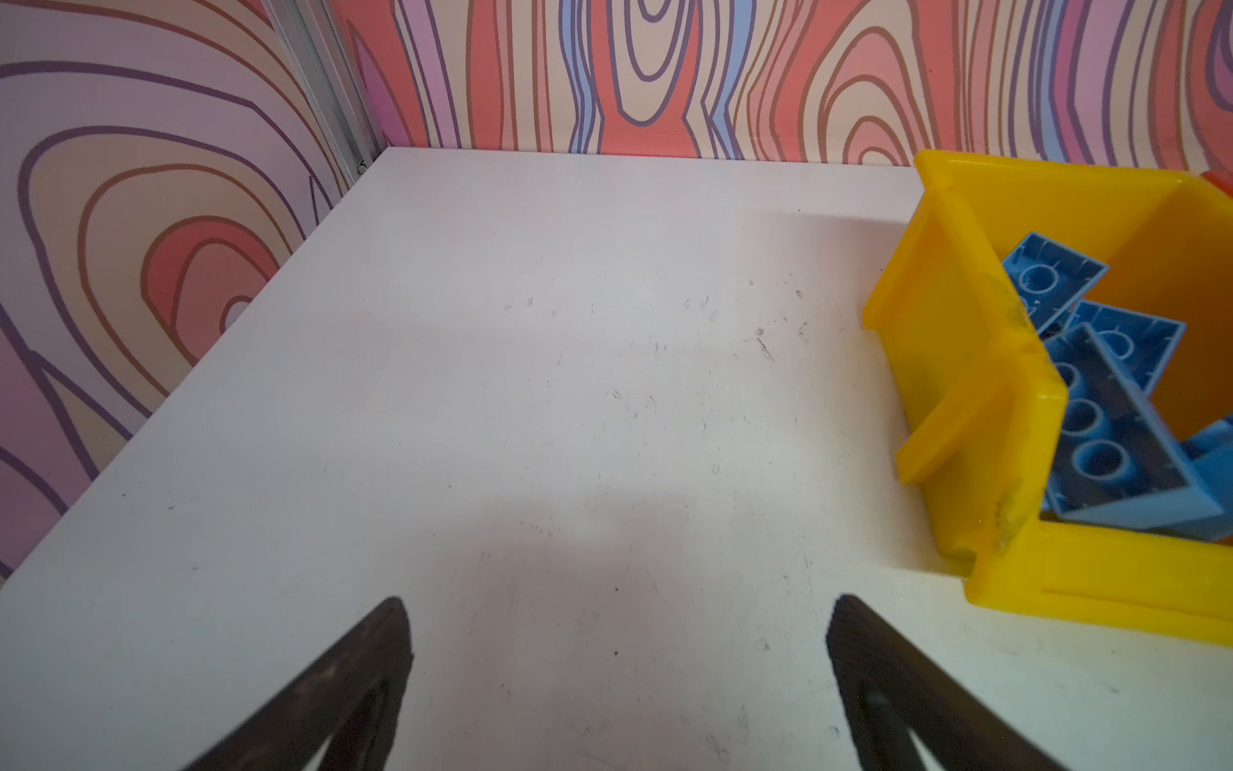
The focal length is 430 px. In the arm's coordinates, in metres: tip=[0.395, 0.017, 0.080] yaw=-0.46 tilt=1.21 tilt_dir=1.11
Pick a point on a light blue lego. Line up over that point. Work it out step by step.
Light blue lego: pixel (1055, 274)
Spot straight below the gripper: (615, 690)
Error right in the picture ≈ 0.198 m
Error up in the picture ≈ 0.137 m
Picture right, in the arm's axes = (cos(yaw), sin(yaw)) = (cos(-0.46), sin(-0.46)) = (0.896, -0.444)
Picture up, in the arm's axes = (-sin(yaw), cos(yaw)) = (0.444, 0.896)
Move = error right × picture right + error up × picture up = 0.198 × (0.896, -0.444) + 0.137 × (0.444, 0.896) = (0.238, 0.035) m
Target = tip + move = (0.395, 0.017) + (0.238, 0.035) = (0.633, 0.052) m
Distance to move = √(0.238² + 0.035²) = 0.241 m
Lined up already (within 0.02 m)? 0.241 ≥ 0.02, so no
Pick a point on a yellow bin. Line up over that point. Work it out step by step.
Yellow bin: pixel (982, 392)
Spot straight below the gripper: (615, 690)
Error right in the picture ≈ 0.121 m
Error up in the picture ≈ 0.067 m
Picture right, in the arm's axes = (cos(yaw), sin(yaw)) = (cos(-0.46), sin(-0.46)) = (0.896, -0.444)
Picture up, in the arm's axes = (-sin(yaw), cos(yaw)) = (0.444, 0.896)
Move = error right × picture right + error up × picture up = 0.121 × (0.896, -0.444) + 0.067 × (0.444, 0.896) = (0.138, 0.006) m
Target = tip + move = (0.395, 0.017) + (0.138, 0.006) = (0.533, 0.023) m
Distance to move = √(0.138² + 0.006²) = 0.138 m
Lined up already (within 0.02 m)? 0.138 ≥ 0.02, so no
